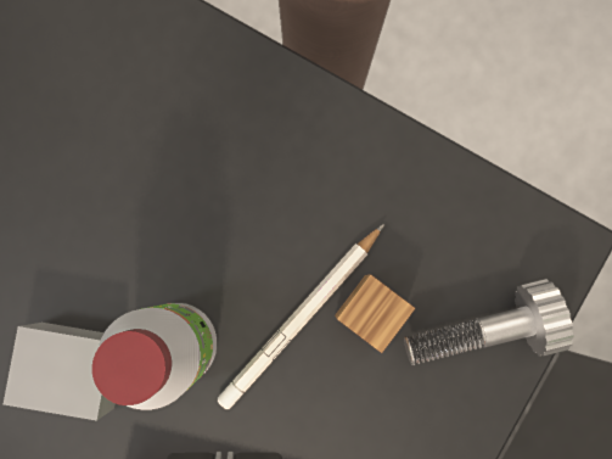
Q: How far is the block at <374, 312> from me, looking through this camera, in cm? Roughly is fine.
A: 32
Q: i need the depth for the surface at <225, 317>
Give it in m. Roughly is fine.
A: 0.35
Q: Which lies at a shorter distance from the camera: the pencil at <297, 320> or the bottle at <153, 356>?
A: bottle
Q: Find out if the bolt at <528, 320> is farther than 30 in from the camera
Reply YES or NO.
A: NO
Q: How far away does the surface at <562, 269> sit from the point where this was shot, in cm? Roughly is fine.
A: 35
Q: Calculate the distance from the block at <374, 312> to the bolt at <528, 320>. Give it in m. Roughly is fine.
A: 0.08
